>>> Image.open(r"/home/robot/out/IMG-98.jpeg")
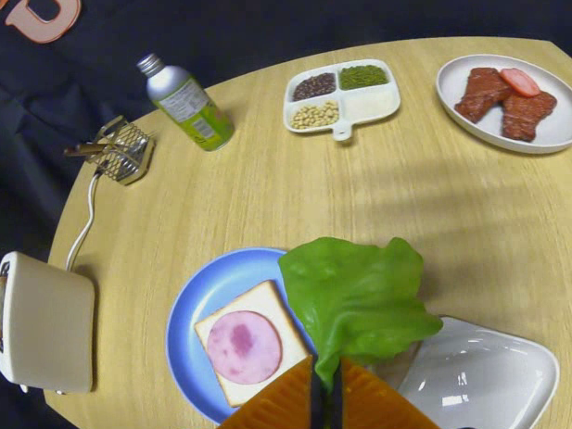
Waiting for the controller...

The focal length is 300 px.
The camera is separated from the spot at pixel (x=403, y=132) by 32.6 cm.
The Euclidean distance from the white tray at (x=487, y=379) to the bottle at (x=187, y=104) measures 46.5 cm.
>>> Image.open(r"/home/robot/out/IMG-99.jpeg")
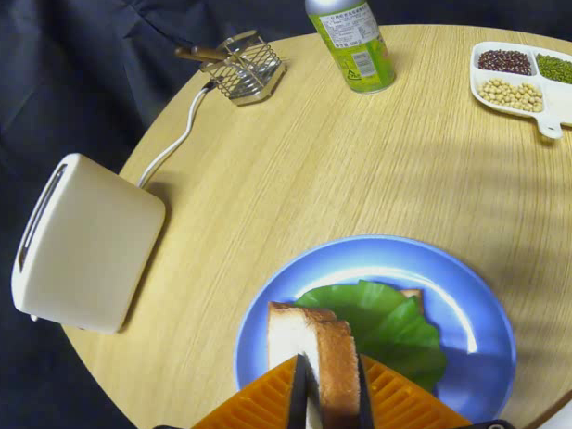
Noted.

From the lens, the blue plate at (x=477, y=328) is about 15.3 cm away.
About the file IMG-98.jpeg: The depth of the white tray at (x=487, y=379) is 16.3 cm.
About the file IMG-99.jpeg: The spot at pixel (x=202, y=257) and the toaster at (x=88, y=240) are 14.2 cm apart.
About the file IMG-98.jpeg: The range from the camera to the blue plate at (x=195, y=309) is 29.9 cm.
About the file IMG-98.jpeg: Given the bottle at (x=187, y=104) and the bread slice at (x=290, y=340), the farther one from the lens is the bottle.
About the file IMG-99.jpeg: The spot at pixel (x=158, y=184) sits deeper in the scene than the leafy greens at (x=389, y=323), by 29.7 cm.
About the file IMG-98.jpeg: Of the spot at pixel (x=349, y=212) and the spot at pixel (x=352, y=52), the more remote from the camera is the spot at pixel (x=352, y=52).
